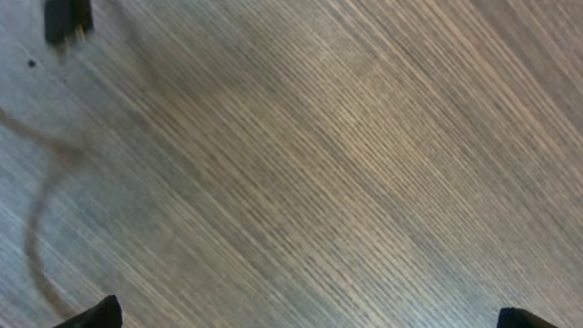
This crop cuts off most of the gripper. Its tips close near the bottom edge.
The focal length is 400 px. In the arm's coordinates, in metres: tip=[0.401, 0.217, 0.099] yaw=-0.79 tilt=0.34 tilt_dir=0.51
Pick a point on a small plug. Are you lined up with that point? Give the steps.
Small plug: pixel (66, 6)
Where the gripper would land: (294, 228)
Error right in the image ≈ -0.106 m
Error up in the image ≈ 0.106 m
Image right, in the arm's axes = (cos(yaw), sin(yaw)) = (cos(-0.79), sin(-0.79)) = (0.704, -0.710)
Image up, in the arm's axes = (-sin(yaw), cos(yaw)) = (0.710, 0.704)
Move = error right × image right + error up × image up = -0.106 × (0.704, -0.710) + 0.106 × (0.710, 0.704) = (0.001, 0.150) m
Goal = tip + move = (0.401, 0.217) + (0.001, 0.150) = (0.402, 0.367) m
Distance to move = √(0.001² + 0.150²) = 0.150 m
Lined up (within 0.02 m)? 0.150 ≥ 0.02, so no
